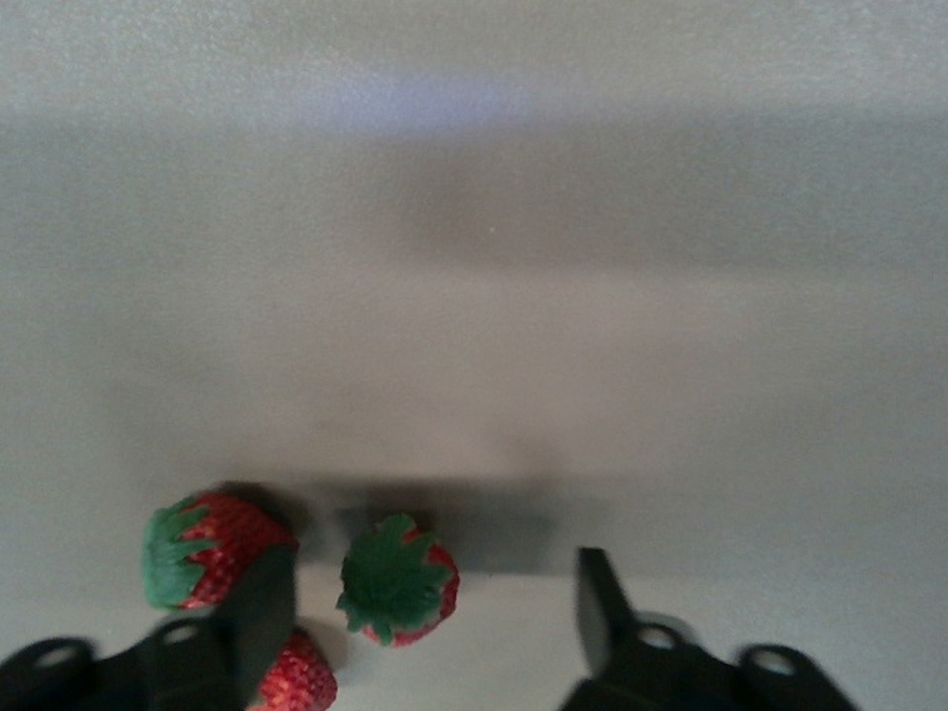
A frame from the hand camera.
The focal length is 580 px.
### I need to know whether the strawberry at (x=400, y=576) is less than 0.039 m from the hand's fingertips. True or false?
True.

